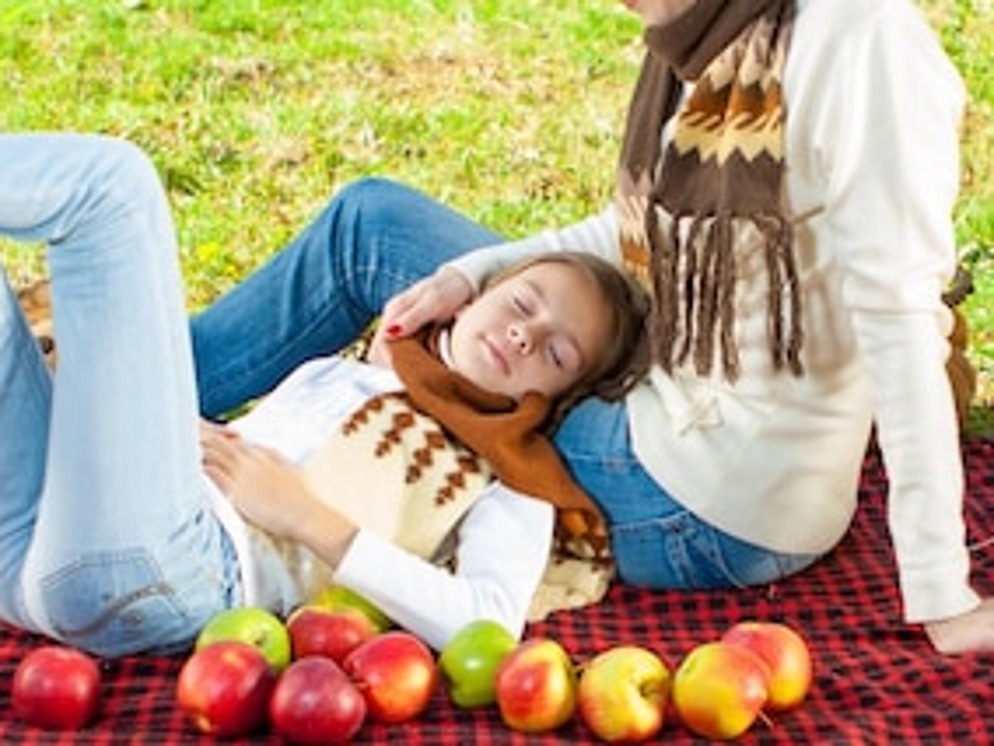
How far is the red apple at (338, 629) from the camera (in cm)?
424.2
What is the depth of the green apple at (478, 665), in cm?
419.5
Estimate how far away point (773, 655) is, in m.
4.176
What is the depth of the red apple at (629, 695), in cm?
404.7
